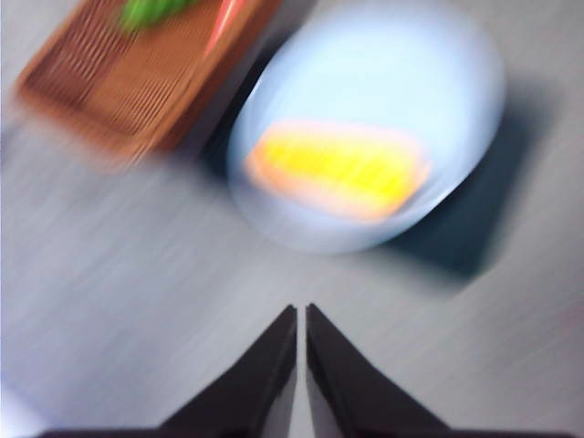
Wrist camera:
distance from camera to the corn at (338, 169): 30.8 cm
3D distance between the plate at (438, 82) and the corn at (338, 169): 12.5 cm
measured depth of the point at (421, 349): 29.2 cm
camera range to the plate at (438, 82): 34.9 cm
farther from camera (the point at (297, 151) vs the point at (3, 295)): the point at (3, 295)
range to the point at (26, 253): 40.4 cm
